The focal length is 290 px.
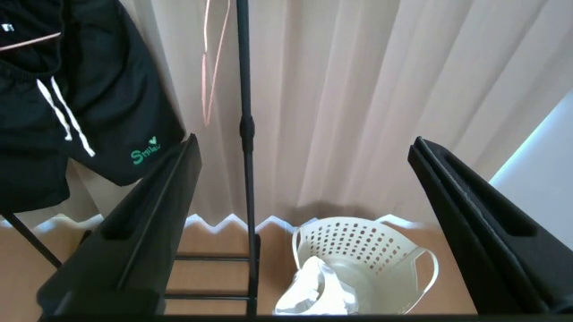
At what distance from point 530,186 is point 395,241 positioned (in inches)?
19.94

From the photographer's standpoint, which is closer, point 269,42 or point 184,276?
point 269,42

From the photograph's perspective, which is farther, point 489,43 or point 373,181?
point 373,181

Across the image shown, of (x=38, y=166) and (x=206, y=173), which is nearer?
(x=38, y=166)

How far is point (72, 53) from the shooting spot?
2.083ft

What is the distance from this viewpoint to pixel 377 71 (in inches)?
32.09

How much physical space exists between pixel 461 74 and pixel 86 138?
102.8 centimetres

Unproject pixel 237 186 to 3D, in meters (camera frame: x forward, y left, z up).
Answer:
(1.190, 0.186, -0.100)

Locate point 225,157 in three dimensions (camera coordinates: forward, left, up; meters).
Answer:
(1.063, 0.212, 0.016)

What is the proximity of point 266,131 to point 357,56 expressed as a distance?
0.379 metres

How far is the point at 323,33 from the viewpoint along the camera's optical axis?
737mm

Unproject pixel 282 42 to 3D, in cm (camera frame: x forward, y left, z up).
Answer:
(75.4, 0.1, 31.4)

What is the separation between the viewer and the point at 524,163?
3.356 ft

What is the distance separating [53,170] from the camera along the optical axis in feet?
2.394

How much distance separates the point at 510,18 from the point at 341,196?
81.3 centimetres

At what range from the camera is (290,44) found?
2.487 ft

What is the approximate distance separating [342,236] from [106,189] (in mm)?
944

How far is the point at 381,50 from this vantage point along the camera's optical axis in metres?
0.763

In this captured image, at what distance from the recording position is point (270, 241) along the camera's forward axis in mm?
1361

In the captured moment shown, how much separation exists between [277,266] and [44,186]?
0.899 metres

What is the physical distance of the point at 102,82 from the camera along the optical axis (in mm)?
691
